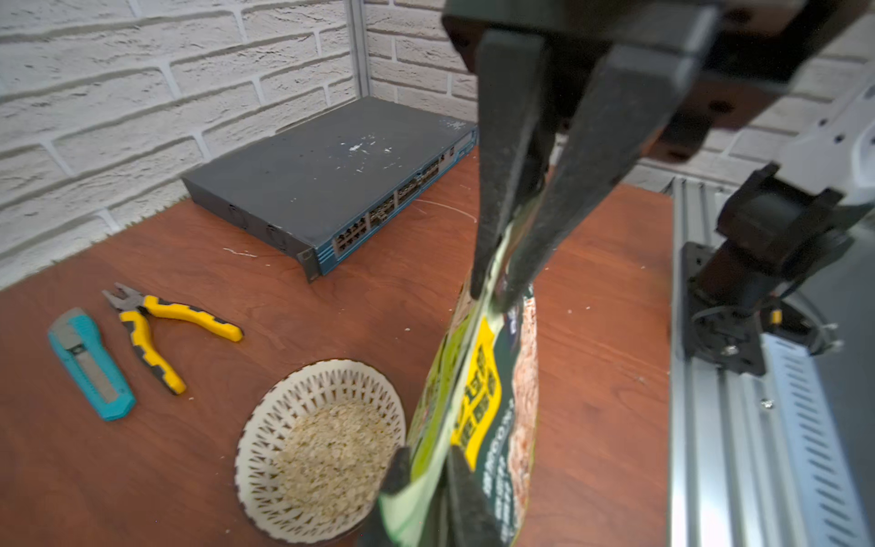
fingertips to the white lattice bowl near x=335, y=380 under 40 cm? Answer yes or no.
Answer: Yes
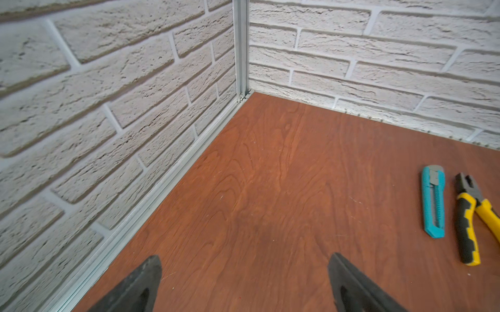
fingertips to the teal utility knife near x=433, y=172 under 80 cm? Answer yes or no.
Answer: Yes
